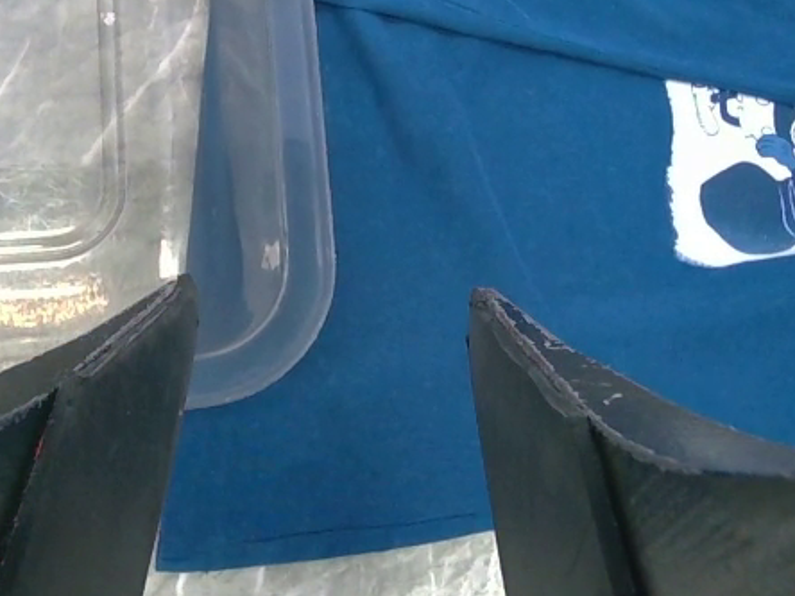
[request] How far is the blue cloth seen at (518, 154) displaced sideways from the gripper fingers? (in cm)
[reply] Something like 8.4 cm right.
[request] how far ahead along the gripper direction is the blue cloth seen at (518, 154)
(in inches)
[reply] Looks like 6.7 in.
